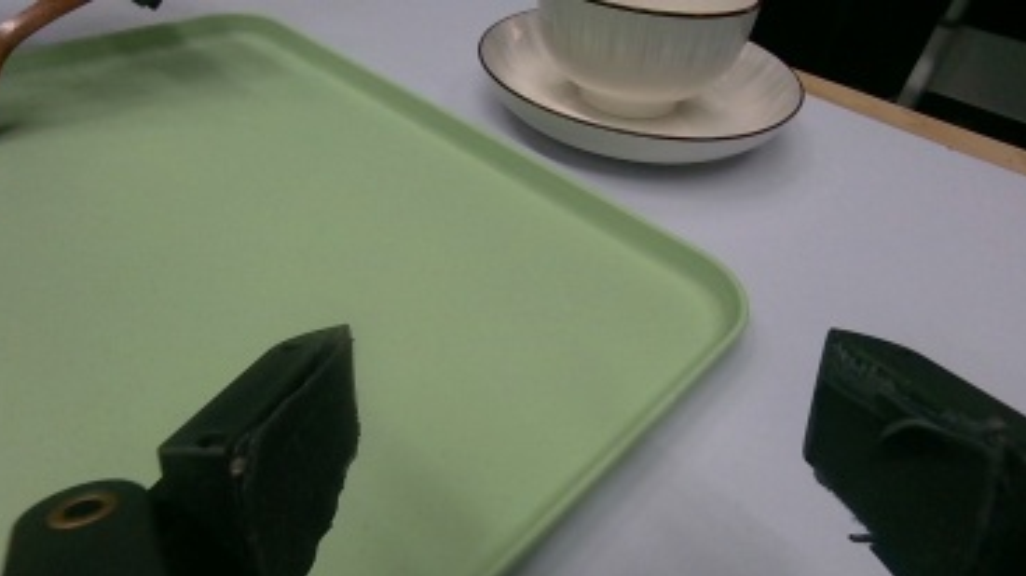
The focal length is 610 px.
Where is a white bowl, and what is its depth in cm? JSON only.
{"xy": [644, 51], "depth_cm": 28.6}
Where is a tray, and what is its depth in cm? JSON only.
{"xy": [208, 199], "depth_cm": 26.4}
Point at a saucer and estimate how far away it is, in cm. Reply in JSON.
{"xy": [524, 74], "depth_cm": 35.9}
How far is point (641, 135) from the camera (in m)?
0.281
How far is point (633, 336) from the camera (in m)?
0.225
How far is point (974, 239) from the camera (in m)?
0.297
